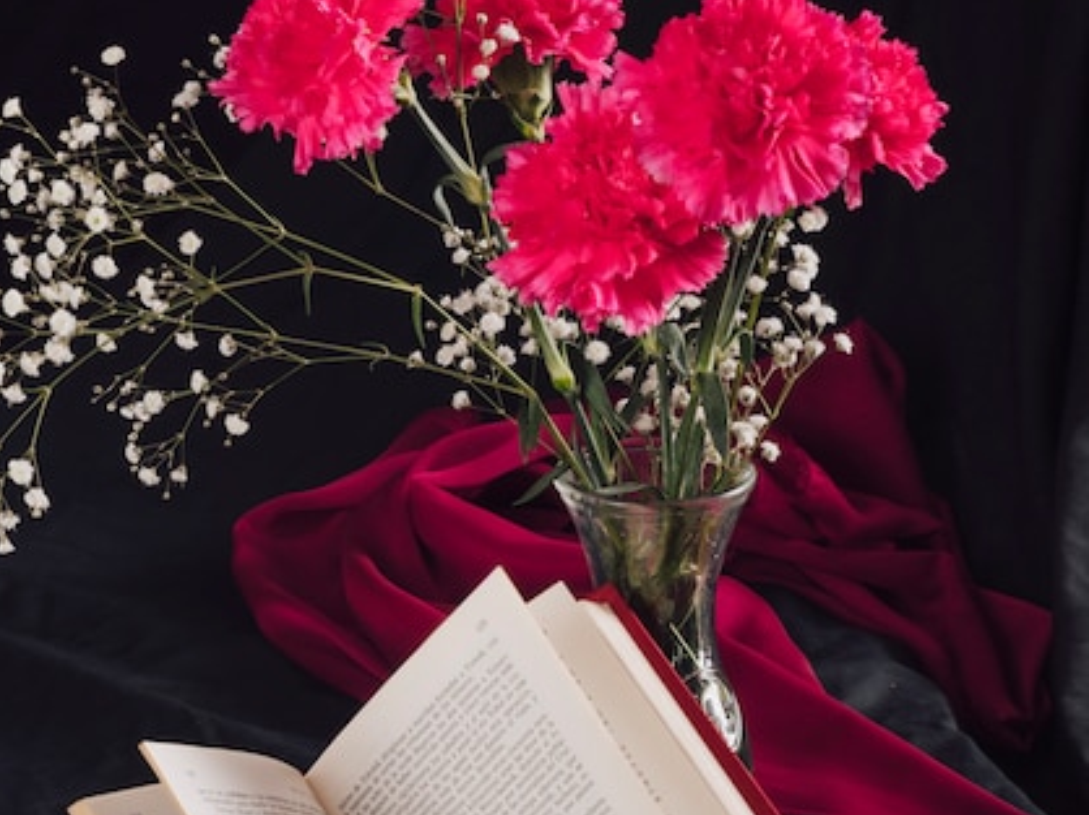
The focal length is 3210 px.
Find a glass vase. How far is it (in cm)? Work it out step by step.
Pixel: (668, 576)
Edge pixels: (626, 485), (749, 761)
Size in pixels = √((749 − 626)² + (761 − 485)²) = 302 px
True size ≈ 10.7 cm
Distance = focal length × true size ÷ size in pixels = 3210 × 10.7 ÷ 302 = 113.7 cm
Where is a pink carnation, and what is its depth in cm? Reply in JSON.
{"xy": [751, 100], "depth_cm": 98.1}
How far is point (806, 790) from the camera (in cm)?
129.7
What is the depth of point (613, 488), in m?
1.128
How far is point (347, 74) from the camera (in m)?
1.023
